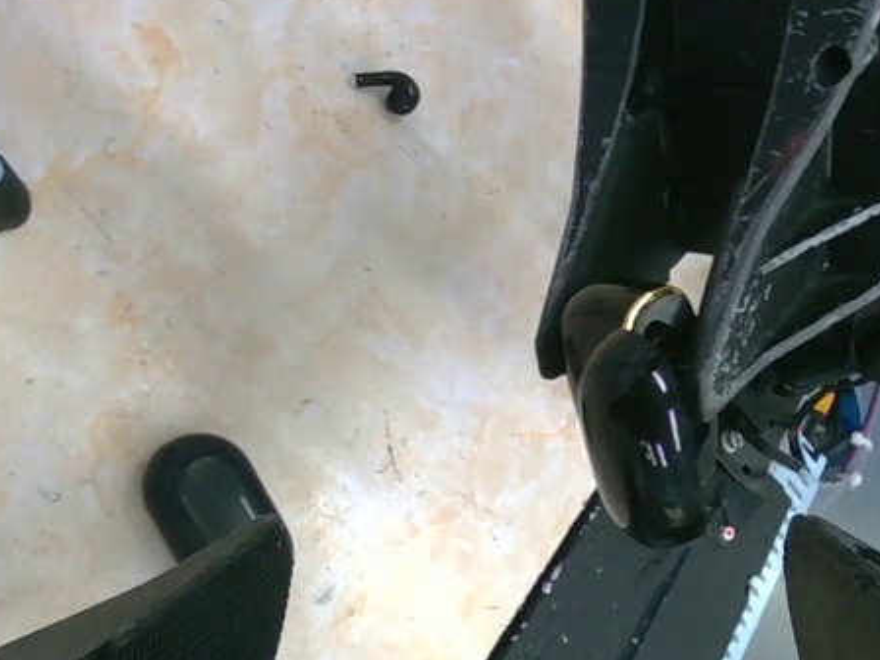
For the fingers to line up with the black hooked earbud at (399,103), the hand should shift 6.6 cm left.
Along the tool axis, the black hooked earbud at (399,103) sits beyond the tool tip by 29.1 cm.
